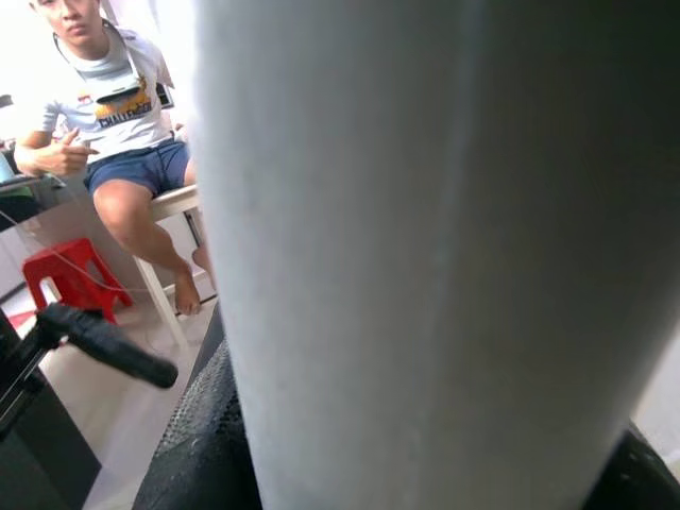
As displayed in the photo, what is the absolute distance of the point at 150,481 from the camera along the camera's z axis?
6.0cm

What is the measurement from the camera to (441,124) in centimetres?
4.0

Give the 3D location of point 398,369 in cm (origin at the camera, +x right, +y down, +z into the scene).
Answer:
(0.7, 1.4, 5.1)

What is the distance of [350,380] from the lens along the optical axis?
53 millimetres

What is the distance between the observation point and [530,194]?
0.04 meters

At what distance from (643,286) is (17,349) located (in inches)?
10.33

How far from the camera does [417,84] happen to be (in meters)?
0.04

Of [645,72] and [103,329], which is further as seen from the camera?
[103,329]

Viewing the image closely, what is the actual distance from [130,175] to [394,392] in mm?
1294

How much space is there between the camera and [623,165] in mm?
41

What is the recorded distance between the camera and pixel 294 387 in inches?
2.23

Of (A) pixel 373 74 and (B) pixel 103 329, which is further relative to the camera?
(B) pixel 103 329

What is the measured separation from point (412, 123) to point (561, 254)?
0.02m

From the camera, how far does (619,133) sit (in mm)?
40

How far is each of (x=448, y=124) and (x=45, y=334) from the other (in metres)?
0.25

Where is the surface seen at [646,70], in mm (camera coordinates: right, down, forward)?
(27, -16, 38)

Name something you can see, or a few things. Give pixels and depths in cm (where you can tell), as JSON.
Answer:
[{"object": "red stool", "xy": [64, 281]}, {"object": "seated person", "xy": [118, 139], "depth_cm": 125.6}]
